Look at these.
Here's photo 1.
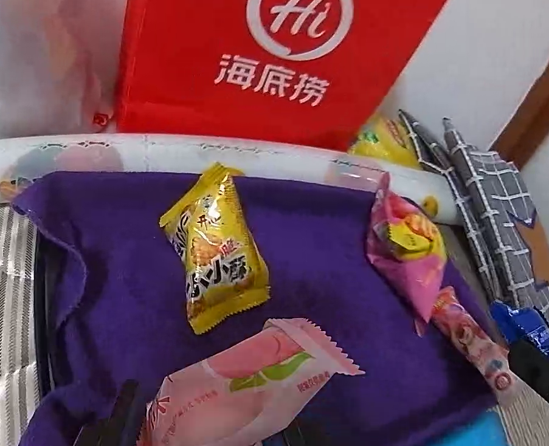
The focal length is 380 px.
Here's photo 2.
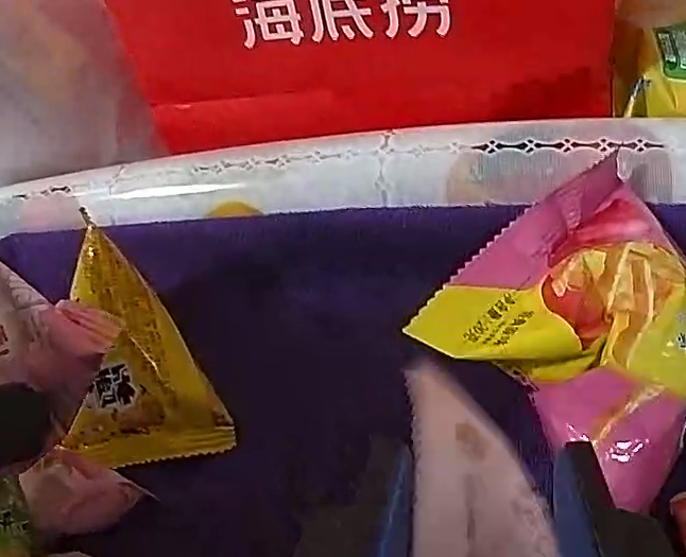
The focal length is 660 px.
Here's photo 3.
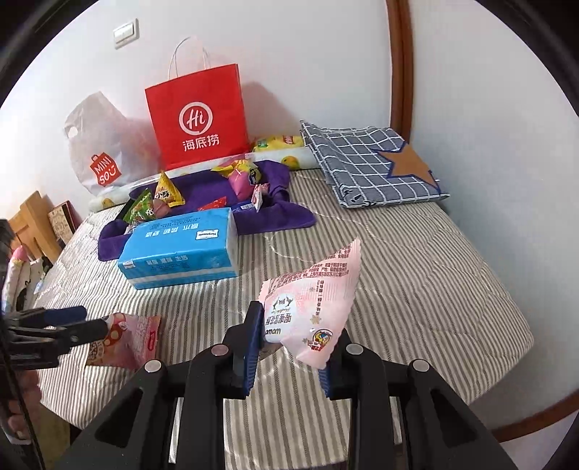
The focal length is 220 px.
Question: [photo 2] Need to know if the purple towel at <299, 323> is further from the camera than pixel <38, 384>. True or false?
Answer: True.

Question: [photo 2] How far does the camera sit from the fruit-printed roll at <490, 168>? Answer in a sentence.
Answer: The fruit-printed roll at <490, 168> sits about 23.2 cm away.

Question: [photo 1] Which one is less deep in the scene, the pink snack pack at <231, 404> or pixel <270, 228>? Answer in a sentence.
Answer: The pink snack pack at <231, 404> is closer to the camera.

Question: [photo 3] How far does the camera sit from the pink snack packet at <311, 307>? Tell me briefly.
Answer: Close to 8.5 cm.

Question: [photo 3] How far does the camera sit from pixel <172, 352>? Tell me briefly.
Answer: Roughly 19.9 cm.

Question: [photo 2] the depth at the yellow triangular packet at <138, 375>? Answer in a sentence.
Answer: That's 21.3 cm.

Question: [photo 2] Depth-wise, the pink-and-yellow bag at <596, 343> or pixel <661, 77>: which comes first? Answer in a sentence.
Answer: The pink-and-yellow bag at <596, 343> is closest.

